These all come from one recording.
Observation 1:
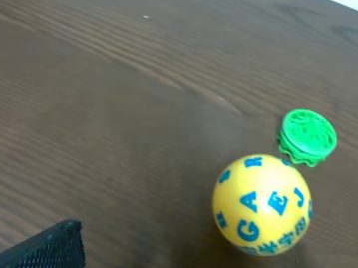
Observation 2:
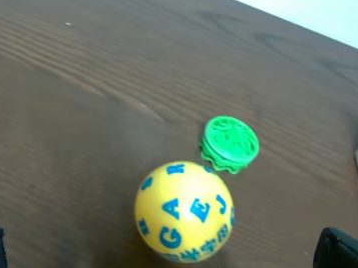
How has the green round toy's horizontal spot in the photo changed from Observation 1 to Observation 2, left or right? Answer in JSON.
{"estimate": "left"}

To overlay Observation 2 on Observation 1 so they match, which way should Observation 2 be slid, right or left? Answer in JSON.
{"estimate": "right"}

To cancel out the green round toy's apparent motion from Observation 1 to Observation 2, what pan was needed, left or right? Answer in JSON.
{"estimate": "left"}

